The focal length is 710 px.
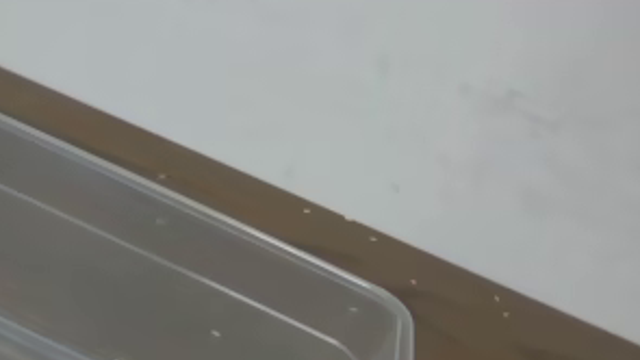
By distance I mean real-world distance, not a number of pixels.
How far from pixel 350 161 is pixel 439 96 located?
3.50 inches

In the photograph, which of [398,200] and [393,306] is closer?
[393,306]

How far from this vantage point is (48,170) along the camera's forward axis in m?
0.32

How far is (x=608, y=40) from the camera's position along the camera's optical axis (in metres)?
0.56

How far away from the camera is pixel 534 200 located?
606 mm

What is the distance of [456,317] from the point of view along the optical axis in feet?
1.79

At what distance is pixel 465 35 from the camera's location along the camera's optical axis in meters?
0.57

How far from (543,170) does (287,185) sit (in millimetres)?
210

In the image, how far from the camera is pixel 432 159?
605 mm

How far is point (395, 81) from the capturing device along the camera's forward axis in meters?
0.59

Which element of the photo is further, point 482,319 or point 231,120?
point 231,120

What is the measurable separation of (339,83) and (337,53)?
0.080ft

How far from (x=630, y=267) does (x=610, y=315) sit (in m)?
0.05

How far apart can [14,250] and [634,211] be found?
482mm

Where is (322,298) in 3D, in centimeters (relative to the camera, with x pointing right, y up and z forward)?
(0.0, -5.3, 31.6)

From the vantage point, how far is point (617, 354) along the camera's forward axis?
60.4cm

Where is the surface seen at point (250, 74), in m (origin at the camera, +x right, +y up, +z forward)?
(-0.060, 0.087, 0.599)

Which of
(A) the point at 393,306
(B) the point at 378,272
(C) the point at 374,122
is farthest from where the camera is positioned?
(C) the point at 374,122

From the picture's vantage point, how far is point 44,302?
338 millimetres

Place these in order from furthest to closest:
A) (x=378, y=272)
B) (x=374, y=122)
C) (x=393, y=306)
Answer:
1. (x=374, y=122)
2. (x=378, y=272)
3. (x=393, y=306)

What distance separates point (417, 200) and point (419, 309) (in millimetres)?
116

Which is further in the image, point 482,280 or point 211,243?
point 482,280

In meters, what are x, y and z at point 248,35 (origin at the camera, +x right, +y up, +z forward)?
(-0.060, 0.117, 0.589)
